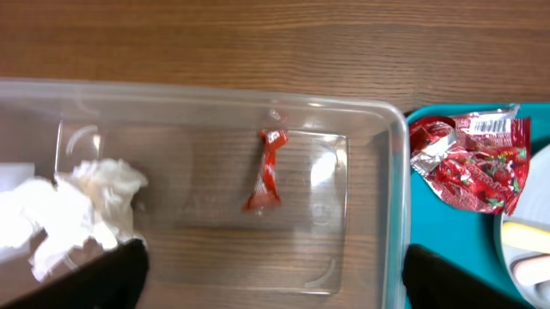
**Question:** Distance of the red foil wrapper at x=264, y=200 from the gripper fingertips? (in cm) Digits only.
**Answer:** 18.2

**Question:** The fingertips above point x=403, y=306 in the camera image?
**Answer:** yes

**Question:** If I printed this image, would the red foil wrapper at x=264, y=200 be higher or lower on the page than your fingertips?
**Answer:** higher

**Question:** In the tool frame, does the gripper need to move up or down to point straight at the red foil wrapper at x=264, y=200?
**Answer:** down

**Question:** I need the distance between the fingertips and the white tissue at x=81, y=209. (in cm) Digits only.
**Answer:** 20.1

